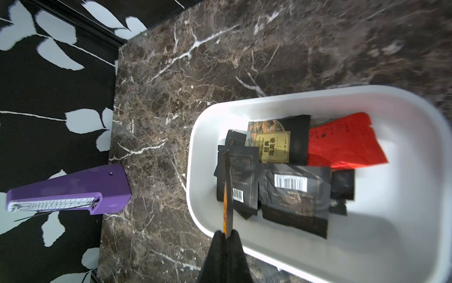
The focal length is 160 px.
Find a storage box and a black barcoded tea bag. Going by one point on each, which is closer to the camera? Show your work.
Storage box: pixel (389, 243), depth ~ 15.1 cm
Black barcoded tea bag: pixel (294, 187), depth ~ 18.1 cm
Compare the depths: 15.1 < 18.1
Answer: storage box
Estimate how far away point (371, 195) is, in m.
0.171
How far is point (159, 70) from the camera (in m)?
0.393
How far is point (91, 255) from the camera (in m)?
0.521
